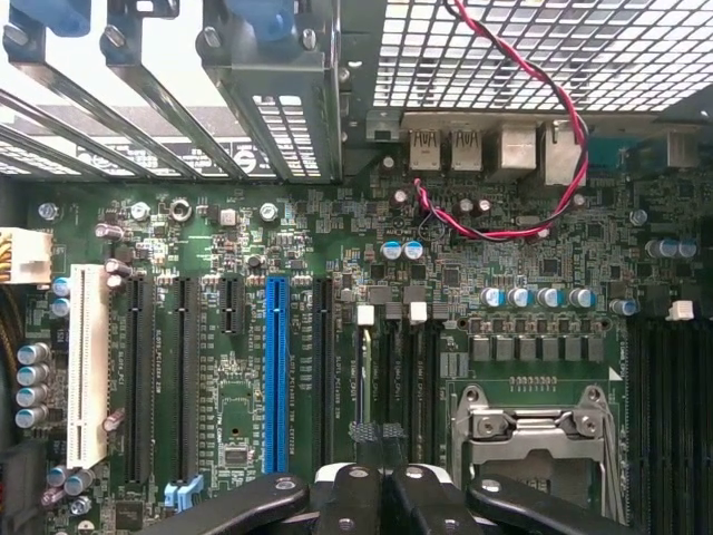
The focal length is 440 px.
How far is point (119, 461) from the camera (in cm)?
19.8
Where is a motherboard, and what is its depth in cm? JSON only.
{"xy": [293, 329], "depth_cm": 20.1}
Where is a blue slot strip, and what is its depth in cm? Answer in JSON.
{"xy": [279, 284], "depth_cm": 19.4}
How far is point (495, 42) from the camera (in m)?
0.096
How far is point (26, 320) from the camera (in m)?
0.199
